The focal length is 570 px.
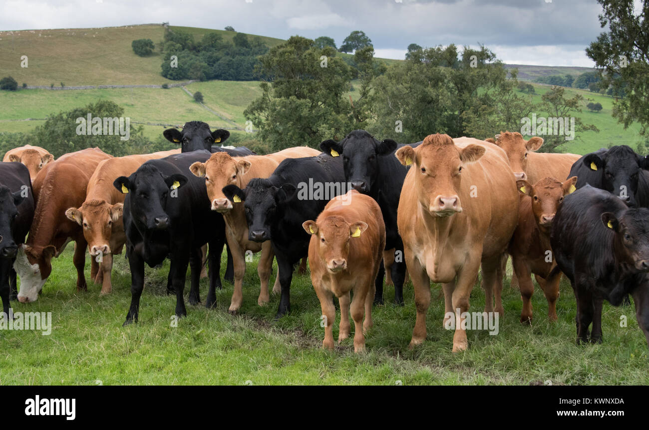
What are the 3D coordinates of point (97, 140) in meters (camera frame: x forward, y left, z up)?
(43.16, 17.07, 5.62)

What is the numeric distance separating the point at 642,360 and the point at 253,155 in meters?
8.48

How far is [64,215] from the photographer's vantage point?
378 inches

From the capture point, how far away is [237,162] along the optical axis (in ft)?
30.3

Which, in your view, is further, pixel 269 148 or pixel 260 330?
pixel 269 148

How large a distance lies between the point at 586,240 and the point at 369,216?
2610 millimetres

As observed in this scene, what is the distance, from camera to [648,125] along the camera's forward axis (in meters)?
34.6

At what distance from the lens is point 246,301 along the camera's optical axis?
30.6 feet

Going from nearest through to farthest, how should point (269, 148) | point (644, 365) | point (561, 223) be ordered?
point (644, 365) < point (561, 223) < point (269, 148)

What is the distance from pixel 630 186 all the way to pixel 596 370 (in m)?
3.77

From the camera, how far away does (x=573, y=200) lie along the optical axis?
689 centimetres

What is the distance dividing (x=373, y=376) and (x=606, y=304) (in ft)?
13.6

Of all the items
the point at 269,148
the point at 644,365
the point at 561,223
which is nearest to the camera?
the point at 644,365

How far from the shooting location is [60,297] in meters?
9.64

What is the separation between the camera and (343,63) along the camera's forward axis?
4603 cm

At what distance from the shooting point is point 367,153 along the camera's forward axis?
8.84 meters

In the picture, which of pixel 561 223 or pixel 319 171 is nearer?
pixel 561 223

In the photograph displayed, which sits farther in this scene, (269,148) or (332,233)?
(269,148)

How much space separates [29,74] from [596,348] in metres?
79.5

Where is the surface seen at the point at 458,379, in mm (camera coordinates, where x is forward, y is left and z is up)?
(5645, -1311, -1617)

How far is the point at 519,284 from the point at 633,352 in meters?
1.71

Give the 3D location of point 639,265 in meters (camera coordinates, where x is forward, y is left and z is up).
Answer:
(5.42, -2.97, -0.48)

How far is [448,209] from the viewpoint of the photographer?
5656mm
